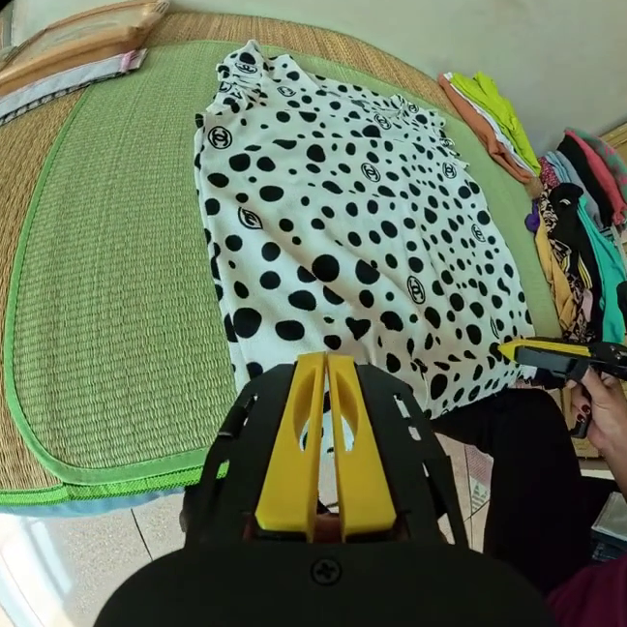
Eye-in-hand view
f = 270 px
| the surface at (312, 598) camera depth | 1.3 inches |
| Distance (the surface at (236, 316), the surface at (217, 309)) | 0.7 inches |
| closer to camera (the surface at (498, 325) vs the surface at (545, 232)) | the surface at (498, 325) |
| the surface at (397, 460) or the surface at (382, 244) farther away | the surface at (382, 244) |
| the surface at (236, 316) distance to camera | 8.4 inches |
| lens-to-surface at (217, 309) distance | 8.5 inches |
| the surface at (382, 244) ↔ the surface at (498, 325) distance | 8.7 inches |
